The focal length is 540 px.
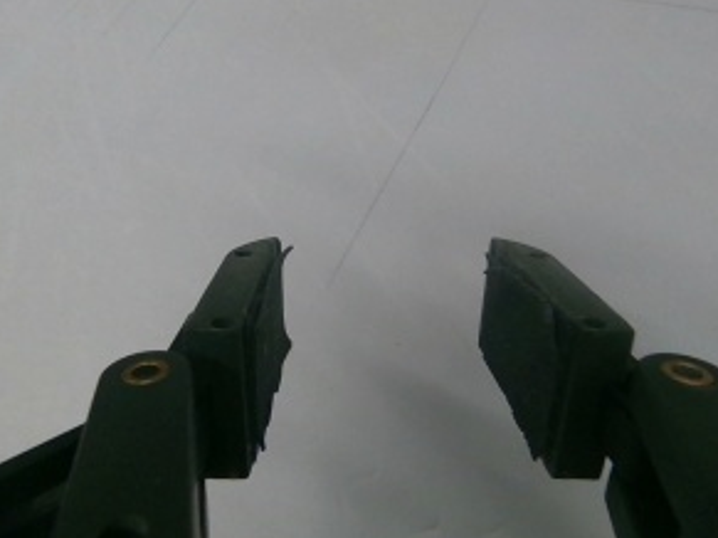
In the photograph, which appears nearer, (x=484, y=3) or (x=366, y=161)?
(x=366, y=161)

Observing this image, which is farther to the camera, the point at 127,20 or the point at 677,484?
the point at 127,20

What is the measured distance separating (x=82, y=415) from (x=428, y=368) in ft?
0.327

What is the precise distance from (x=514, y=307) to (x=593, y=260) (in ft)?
0.220

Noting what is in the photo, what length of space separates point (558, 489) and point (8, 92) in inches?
9.95

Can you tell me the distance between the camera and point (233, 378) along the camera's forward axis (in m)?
0.073

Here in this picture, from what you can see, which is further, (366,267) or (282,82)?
(282,82)

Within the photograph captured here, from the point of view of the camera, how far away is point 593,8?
0.186 meters

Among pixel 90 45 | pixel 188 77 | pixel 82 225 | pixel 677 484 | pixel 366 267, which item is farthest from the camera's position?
pixel 90 45

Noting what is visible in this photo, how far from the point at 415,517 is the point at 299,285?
0.069m

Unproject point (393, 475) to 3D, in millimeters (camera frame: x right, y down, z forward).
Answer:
(8, 50, 130)

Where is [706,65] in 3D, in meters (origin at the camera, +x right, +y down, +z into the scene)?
(0.107, -0.063, 0.168)

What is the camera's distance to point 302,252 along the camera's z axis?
0.533 feet

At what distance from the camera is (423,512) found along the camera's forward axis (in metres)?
0.126

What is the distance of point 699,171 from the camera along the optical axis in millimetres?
152

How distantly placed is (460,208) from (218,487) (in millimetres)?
102

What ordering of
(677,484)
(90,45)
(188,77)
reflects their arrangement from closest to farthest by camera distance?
(677,484) < (188,77) < (90,45)

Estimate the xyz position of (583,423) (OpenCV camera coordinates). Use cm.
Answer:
(3.1, 2.1, 7.5)

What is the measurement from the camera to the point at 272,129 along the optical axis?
0.187 metres

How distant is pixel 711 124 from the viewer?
0.158 metres

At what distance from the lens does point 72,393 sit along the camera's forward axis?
0.509ft

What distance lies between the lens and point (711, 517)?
0.164 feet
